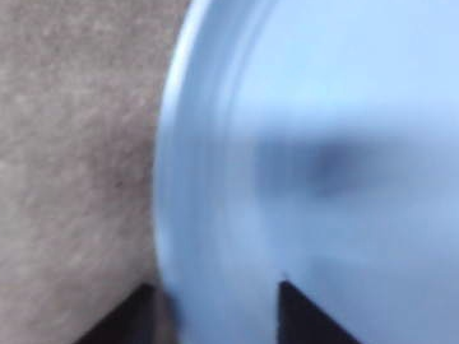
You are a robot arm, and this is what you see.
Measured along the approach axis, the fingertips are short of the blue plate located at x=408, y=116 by 4.0 cm.
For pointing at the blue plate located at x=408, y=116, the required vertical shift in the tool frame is up.
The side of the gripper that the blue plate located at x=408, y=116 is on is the right.
